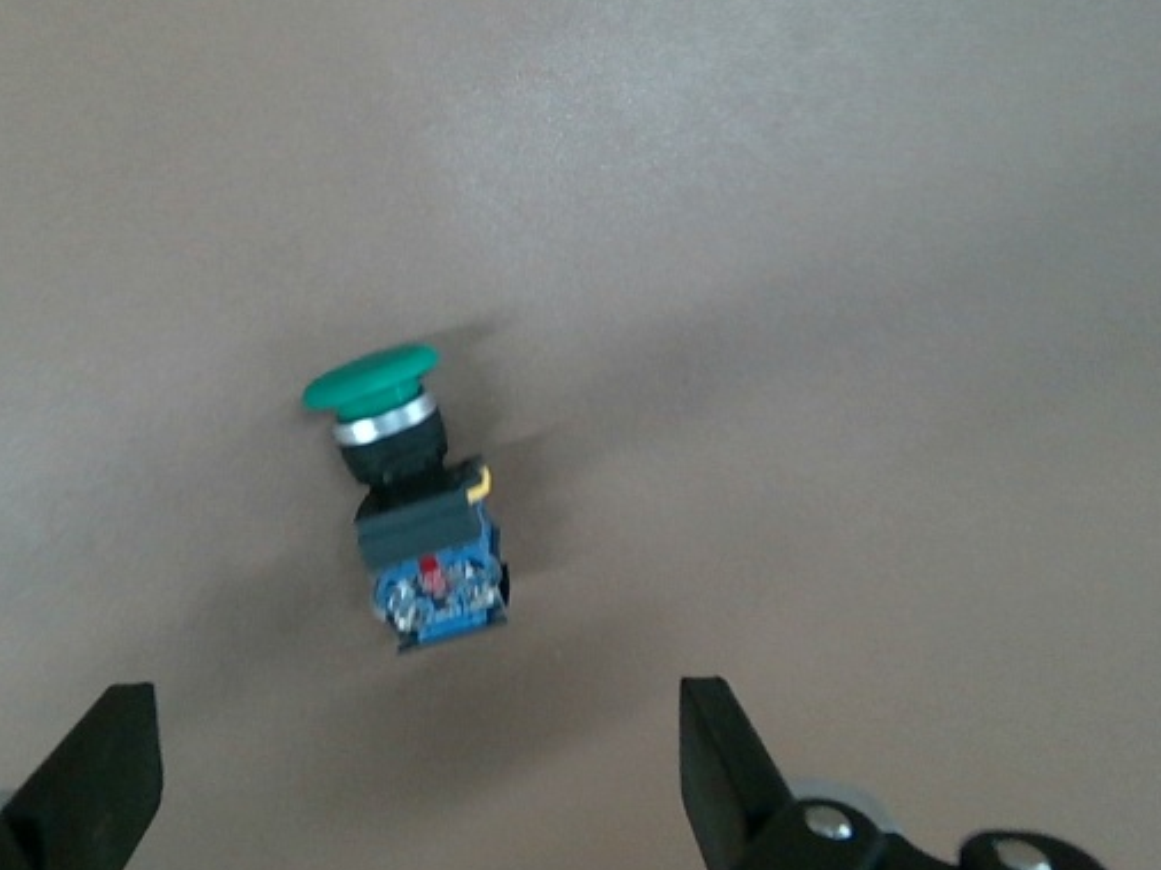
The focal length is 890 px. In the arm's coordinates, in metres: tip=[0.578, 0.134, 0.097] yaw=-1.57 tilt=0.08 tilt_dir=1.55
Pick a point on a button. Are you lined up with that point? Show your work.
Button: pixel (411, 501)
Spot straight below the gripper: (456, 561)
Gap right in the image ≈ -0.012 m
Gap up in the image ≈ 0.016 m
Image right, in the arm's axes = (cos(yaw), sin(yaw)) = (cos(-1.57), sin(-1.57)) = (0.001, -1.000)
Image up, in the arm's axes = (-sin(yaw), cos(yaw)) = (1.000, 0.001)
Move = gap right × image right + gap up × image up = -0.012 × (0.001, -1.000) + 0.016 × (1.000, 0.001) = (0.016, 0.012) m
Target = tip + move = (0.578, 0.134) + (0.016, 0.012) = (0.594, 0.146) m
Distance to move = √(0.016² + 0.012²) = 0.02000 m
Lined up (within 0.02 m)? 0.02000 ≥ 0.02, so no
